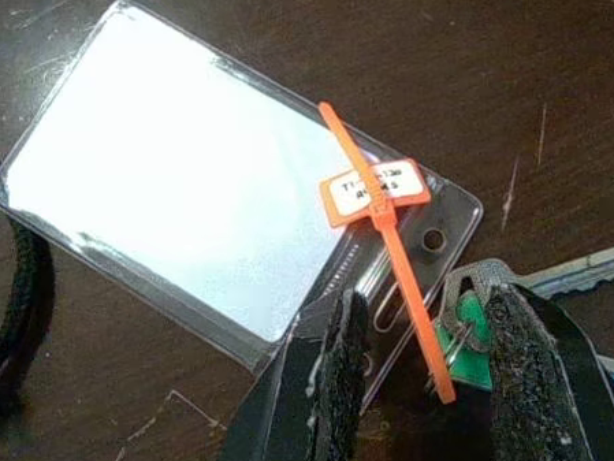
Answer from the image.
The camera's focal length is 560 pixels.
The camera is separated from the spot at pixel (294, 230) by 5 inches.
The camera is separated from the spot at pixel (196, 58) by 5 inches.
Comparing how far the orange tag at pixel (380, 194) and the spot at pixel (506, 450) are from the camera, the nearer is the spot at pixel (506, 450).
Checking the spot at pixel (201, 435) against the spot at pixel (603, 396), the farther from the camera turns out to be the spot at pixel (201, 435).
